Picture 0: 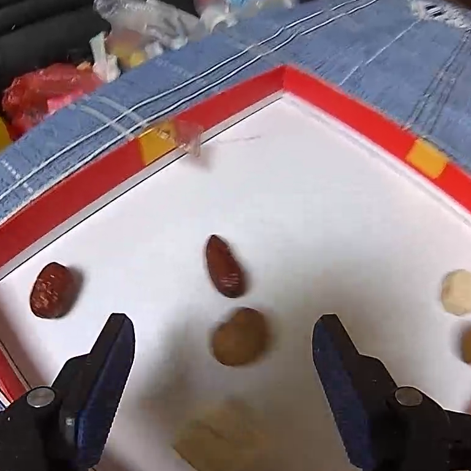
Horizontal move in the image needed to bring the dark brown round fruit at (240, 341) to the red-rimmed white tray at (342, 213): right.
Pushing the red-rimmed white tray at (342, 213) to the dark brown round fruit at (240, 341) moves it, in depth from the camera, closer
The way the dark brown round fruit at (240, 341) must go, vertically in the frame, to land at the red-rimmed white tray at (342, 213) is up.
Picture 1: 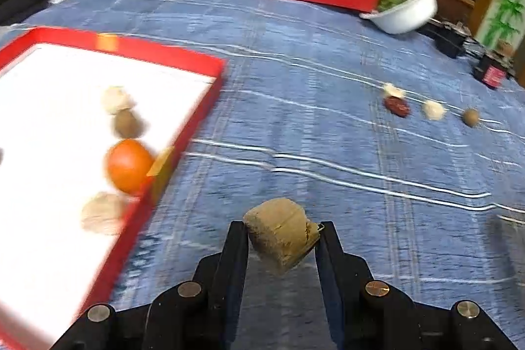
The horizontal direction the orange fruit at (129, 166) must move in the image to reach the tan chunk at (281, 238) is right.
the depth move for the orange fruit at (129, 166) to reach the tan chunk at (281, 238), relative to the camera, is closer
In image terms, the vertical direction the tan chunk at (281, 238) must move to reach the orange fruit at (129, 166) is up.
